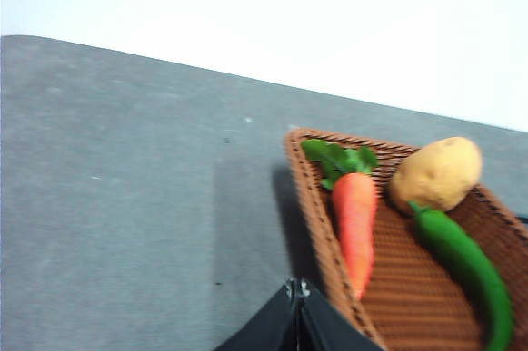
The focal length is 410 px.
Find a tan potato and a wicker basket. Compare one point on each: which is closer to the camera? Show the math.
Tan potato: at (436, 173), depth ~ 37.6 cm
Wicker basket: at (313, 228), depth ~ 27.1 cm
Compare the depths: 27.1 < 37.6
Closer: wicker basket
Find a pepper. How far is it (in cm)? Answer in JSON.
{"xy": [468, 268], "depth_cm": 32.8}
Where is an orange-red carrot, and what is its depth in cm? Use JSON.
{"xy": [354, 223], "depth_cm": 32.4}
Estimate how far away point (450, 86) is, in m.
0.773
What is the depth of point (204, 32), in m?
0.667
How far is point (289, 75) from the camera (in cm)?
72.4
